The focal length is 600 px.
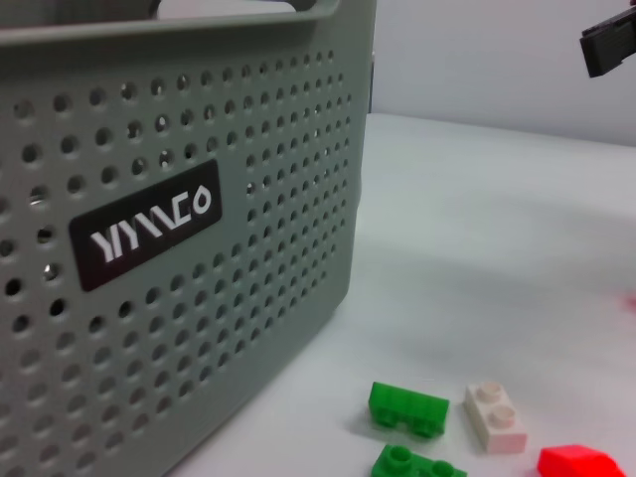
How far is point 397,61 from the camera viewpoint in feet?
2.621

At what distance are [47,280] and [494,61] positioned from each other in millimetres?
696

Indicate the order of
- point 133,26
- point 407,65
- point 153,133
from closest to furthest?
point 133,26
point 153,133
point 407,65

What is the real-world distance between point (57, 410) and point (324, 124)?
0.503 ft

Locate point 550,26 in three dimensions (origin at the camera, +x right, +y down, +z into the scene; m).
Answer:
(0.274, -0.249, 0.703)

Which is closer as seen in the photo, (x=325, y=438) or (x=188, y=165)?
(x=188, y=165)

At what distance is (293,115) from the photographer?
237mm

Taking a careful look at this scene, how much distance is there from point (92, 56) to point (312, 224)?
13.7 cm

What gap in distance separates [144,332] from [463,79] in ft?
2.205

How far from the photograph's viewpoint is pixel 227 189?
0.206m

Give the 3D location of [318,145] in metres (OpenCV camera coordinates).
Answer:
(0.003, -0.041, 0.257)

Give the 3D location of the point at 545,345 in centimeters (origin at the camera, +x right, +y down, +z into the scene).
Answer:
(12.0, 5.3, 31.3)

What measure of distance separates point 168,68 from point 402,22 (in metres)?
0.669

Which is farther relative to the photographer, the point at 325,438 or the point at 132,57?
the point at 325,438

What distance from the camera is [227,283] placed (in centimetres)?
21.8

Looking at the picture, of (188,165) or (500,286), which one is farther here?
(500,286)

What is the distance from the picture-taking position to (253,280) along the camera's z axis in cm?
23.3

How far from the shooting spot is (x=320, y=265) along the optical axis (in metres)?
0.285

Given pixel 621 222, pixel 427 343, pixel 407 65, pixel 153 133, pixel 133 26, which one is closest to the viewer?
pixel 133 26

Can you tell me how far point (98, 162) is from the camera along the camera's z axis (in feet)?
0.519

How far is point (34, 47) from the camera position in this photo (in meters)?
0.133

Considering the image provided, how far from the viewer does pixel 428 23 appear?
0.764 meters

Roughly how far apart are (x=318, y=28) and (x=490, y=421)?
0.556 ft
